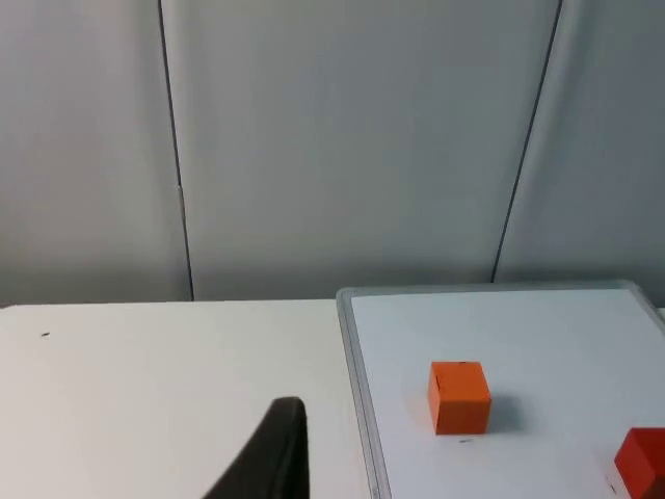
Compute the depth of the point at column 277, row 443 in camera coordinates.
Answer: 0.093m
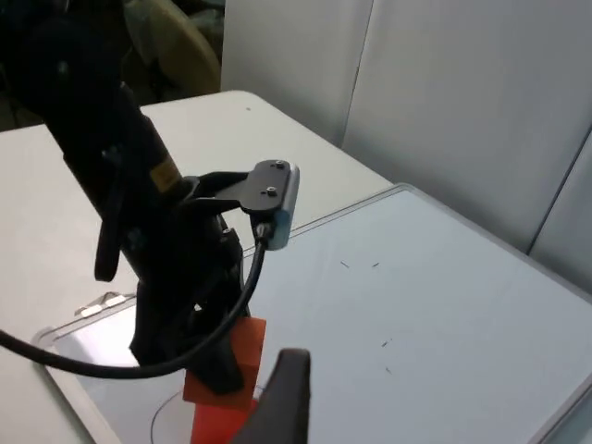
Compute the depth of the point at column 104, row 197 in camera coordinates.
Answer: 0.327m
